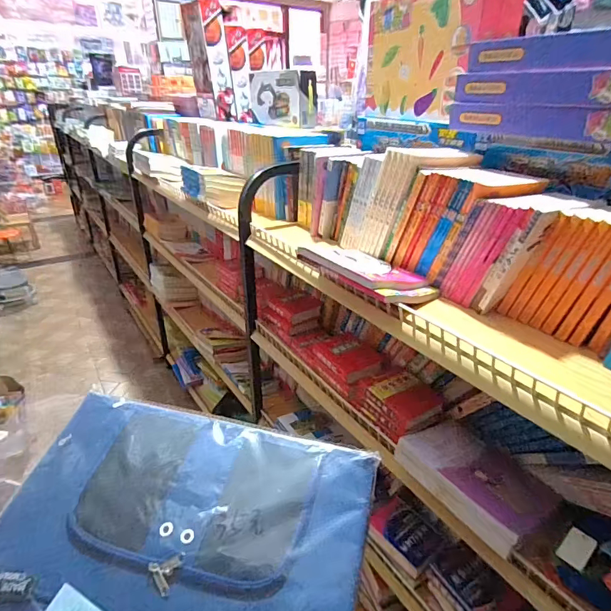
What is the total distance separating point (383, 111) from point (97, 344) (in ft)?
7.16

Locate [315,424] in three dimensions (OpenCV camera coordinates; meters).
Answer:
(0.031, 0.344, 1.186)

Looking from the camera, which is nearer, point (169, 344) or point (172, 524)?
point (172, 524)

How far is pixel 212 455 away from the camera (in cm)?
40.8

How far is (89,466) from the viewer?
408 mm

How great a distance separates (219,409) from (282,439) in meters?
1.45

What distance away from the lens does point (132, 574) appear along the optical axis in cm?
34.4

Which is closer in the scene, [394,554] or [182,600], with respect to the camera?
[182,600]

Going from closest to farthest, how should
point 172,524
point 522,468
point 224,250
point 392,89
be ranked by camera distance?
point 172,524, point 522,468, point 392,89, point 224,250

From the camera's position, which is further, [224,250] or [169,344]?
[169,344]

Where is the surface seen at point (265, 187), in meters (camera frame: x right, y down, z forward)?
(-0.116, -0.344, 1.215)

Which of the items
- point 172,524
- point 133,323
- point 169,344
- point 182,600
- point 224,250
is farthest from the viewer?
point 133,323

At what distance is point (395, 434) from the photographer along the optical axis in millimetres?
804

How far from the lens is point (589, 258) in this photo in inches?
22.58

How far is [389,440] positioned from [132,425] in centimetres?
52.6

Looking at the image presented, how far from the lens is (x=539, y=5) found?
5.946 feet

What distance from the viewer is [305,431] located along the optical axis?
1152 millimetres

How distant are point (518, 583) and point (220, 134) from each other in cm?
140.1

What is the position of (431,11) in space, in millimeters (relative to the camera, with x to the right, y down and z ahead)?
(272, -633, 880)

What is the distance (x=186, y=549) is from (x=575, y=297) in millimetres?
609

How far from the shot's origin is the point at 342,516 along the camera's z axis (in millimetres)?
365

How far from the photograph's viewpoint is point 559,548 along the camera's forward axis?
57.5cm

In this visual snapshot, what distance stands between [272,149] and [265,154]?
0.124ft
